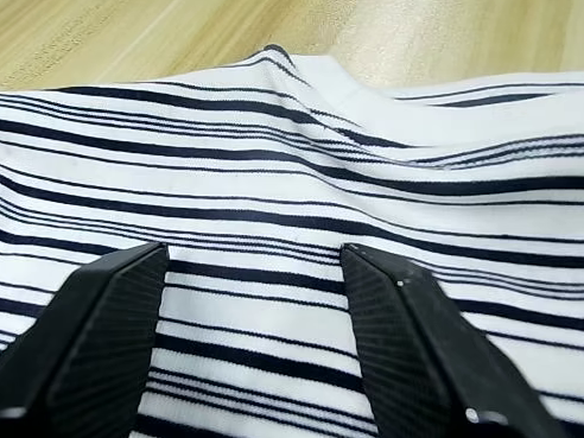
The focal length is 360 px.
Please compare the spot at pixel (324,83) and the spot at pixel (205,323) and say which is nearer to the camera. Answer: spot at pixel (205,323)
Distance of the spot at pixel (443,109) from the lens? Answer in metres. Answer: 0.13
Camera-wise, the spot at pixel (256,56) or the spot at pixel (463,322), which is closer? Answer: spot at pixel (463,322)
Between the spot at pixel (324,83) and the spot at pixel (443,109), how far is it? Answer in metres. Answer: 0.04
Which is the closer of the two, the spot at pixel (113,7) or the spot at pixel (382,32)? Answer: spot at pixel (382,32)
